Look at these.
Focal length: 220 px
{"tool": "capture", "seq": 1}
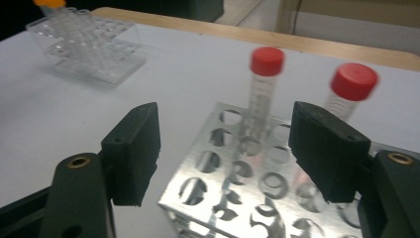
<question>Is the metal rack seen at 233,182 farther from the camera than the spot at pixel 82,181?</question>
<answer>yes</answer>
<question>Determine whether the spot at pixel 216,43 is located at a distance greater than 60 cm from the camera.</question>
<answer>no</answer>
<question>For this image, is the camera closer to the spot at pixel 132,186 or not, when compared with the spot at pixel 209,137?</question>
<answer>yes</answer>
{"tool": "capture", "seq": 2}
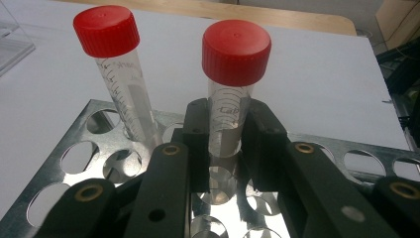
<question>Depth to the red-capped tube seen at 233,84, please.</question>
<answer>It's about 6.0 cm away.</answer>
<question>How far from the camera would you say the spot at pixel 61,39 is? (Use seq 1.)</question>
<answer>I'd say 31.7 cm.</answer>
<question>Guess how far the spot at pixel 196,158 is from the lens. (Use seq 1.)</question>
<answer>Roughly 15.5 cm from the viewpoint.</answer>
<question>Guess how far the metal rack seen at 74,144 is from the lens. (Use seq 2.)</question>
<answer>It's about 11.4 cm away.</answer>
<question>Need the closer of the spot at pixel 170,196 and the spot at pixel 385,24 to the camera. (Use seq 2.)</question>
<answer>It's the spot at pixel 170,196.</answer>
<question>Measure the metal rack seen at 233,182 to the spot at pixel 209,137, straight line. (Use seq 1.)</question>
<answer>About 4.2 cm, straight-line.</answer>
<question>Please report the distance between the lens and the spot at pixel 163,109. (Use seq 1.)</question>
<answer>It's 29.9 cm away.</answer>
